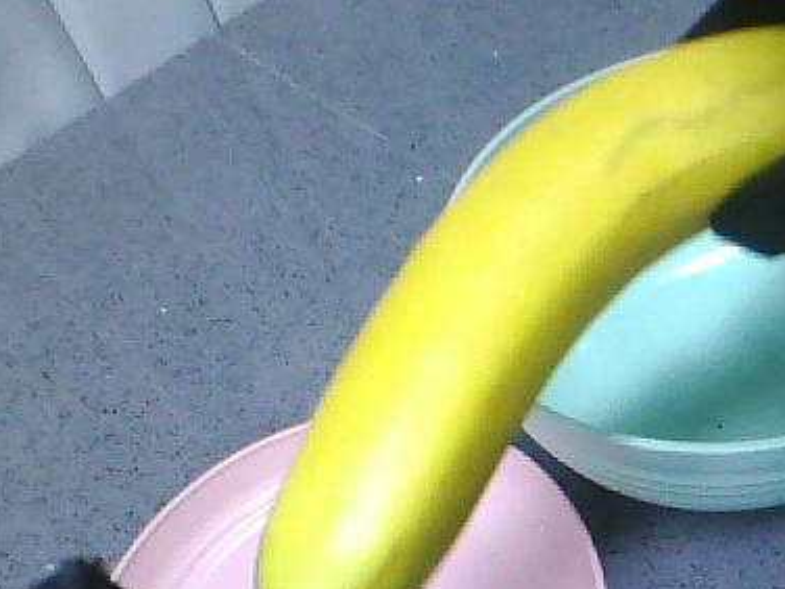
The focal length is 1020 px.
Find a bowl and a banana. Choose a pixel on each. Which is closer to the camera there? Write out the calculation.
Bowl: at (744, 381), depth ≈ 41.9 cm
Banana: at (619, 174), depth ≈ 20.1 cm
Depths: 20.1 < 41.9
Answer: banana
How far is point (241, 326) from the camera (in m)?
0.514
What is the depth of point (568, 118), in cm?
20.8
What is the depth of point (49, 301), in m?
0.554
